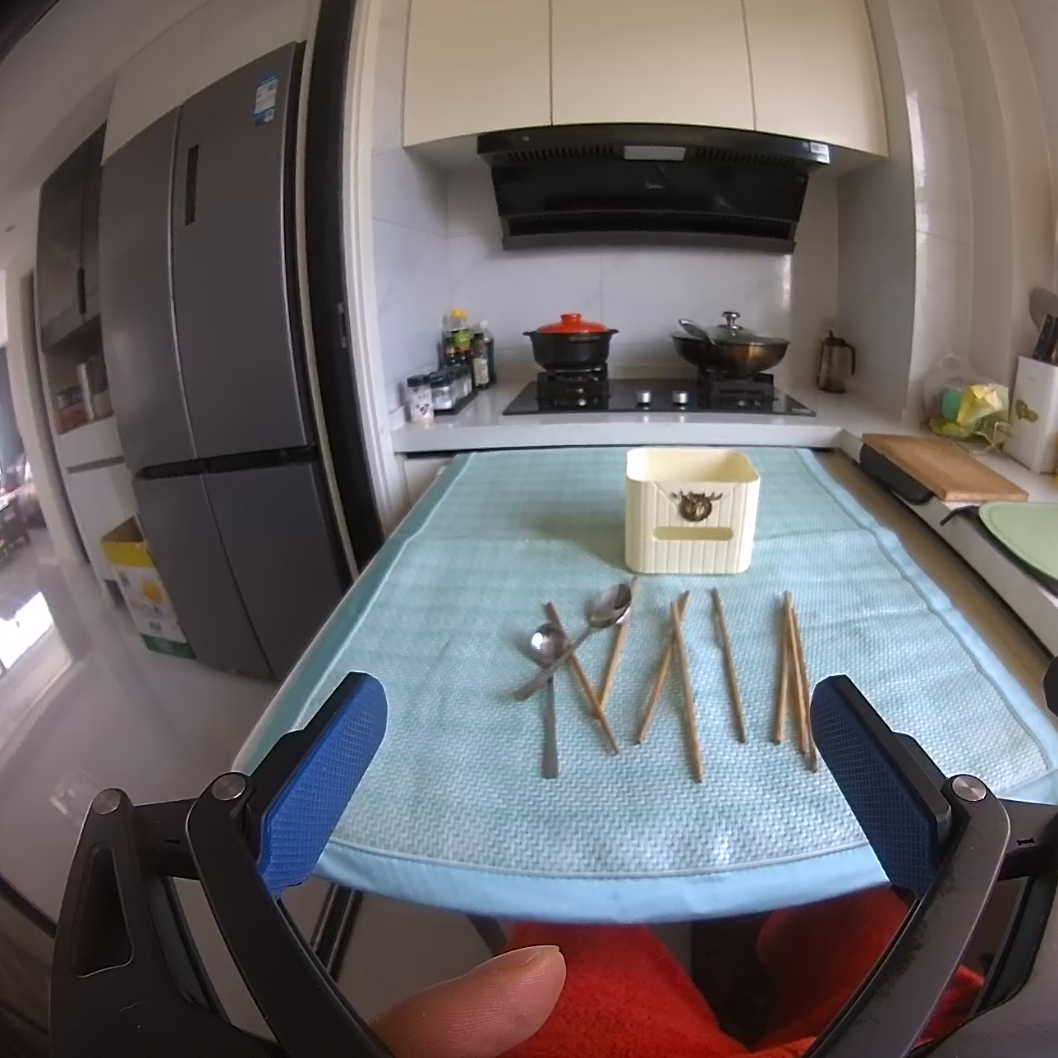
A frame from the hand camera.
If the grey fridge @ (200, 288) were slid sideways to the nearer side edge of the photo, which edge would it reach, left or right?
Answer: left
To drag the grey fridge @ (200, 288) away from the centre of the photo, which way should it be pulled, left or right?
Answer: left
